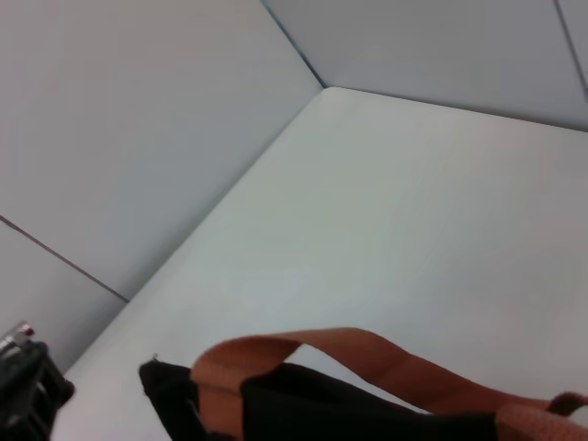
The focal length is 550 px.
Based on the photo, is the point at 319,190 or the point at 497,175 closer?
the point at 497,175

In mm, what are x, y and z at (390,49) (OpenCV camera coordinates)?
(97, -185, 599)

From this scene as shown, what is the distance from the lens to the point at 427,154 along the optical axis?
0.571 metres

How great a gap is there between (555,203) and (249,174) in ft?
1.360

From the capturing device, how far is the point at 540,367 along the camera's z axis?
1.226 feet

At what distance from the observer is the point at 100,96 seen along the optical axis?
0.670 m

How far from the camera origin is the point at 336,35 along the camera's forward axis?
659mm

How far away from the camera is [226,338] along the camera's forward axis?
572 mm

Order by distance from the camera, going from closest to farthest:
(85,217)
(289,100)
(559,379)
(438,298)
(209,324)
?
1. (559,379)
2. (438,298)
3. (209,324)
4. (85,217)
5. (289,100)

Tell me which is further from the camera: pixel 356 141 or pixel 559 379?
pixel 356 141

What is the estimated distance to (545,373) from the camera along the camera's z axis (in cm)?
37.0

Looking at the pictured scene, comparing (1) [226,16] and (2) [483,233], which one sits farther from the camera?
(1) [226,16]

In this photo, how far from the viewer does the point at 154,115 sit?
713 mm

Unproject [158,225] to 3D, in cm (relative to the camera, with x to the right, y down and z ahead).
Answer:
(-19.6, 0.5, 76.7)

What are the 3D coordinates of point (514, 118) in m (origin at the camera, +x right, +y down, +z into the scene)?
(0.207, -0.101, 0.545)

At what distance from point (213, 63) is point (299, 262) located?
31.2 centimetres

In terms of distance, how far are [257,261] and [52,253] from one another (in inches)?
10.85

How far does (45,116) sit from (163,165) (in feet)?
0.503

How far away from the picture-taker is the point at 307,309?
531mm

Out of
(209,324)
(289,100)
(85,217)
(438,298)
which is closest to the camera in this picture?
(438,298)

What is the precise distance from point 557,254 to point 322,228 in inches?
9.58

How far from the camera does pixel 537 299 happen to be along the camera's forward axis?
0.404 metres

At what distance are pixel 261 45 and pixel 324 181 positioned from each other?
23.6cm
